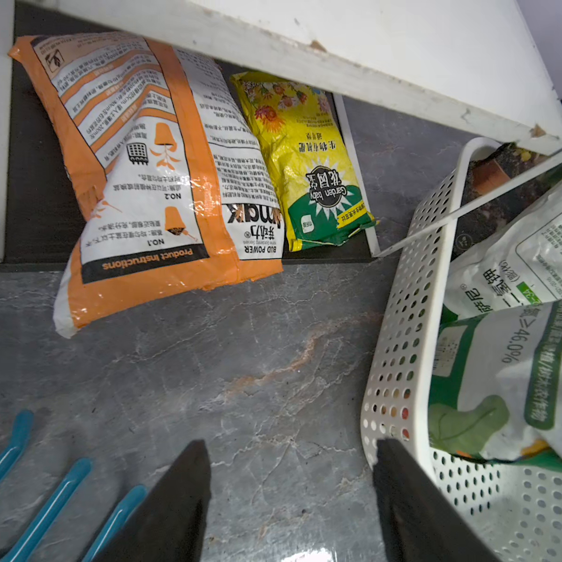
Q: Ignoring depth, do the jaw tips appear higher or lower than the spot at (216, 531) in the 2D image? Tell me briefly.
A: In the 2D image, the jaw tips appear higher than the spot at (216, 531).
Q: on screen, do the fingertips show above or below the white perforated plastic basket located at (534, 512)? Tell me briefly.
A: In the frame, the fingertips are above the white perforated plastic basket located at (534, 512).
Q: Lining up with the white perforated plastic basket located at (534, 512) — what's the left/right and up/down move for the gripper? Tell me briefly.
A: Approximately 8.9 inches right and 8.8 inches down.
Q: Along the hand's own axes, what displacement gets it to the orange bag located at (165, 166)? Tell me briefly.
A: Should be 2.6 inches left, 2.4 inches up and 4.4 inches forward.
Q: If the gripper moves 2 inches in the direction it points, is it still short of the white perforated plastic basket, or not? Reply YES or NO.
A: YES
